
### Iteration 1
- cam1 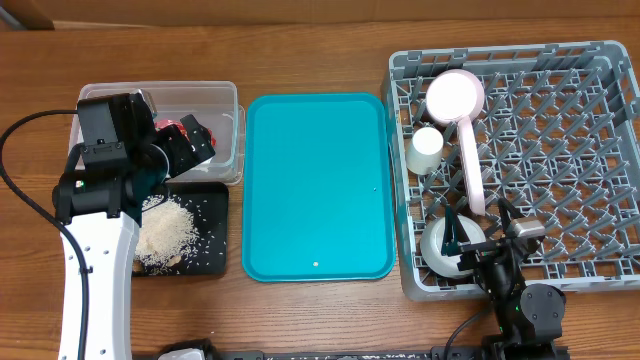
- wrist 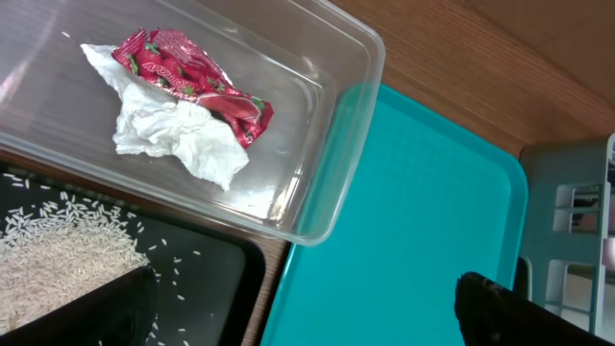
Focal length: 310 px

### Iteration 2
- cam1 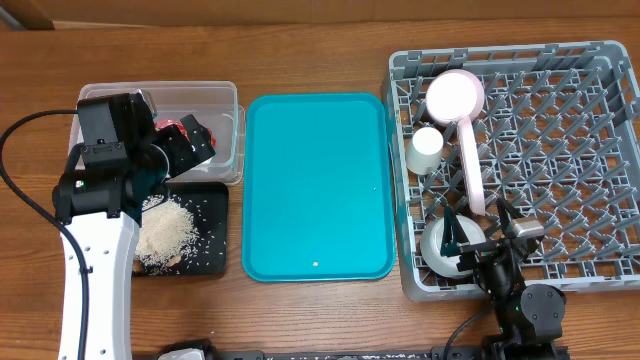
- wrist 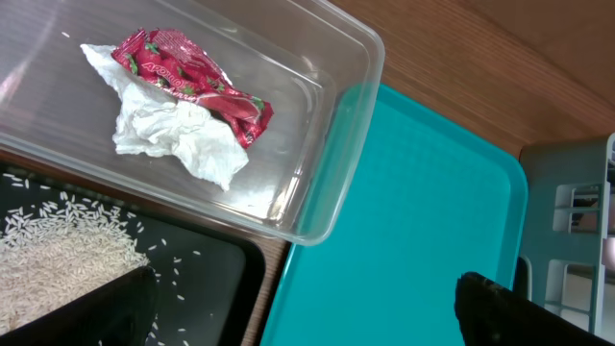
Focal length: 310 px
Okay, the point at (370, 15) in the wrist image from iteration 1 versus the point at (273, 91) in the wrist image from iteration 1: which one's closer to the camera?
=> the point at (273, 91) in the wrist image from iteration 1
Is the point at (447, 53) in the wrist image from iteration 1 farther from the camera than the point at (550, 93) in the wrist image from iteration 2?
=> no
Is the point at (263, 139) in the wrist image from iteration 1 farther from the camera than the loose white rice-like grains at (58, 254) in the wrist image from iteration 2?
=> yes
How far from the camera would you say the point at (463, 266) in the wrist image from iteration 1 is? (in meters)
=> 0.395 m
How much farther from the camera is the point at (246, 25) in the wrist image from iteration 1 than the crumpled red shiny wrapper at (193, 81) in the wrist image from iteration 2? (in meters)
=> 0.045 m
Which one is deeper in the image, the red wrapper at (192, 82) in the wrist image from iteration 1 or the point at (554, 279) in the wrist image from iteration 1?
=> the point at (554, 279) in the wrist image from iteration 1
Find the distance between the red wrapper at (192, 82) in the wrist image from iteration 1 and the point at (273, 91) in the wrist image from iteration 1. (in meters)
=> 0.090 m
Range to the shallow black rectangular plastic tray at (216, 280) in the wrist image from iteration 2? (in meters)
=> 0.291 m
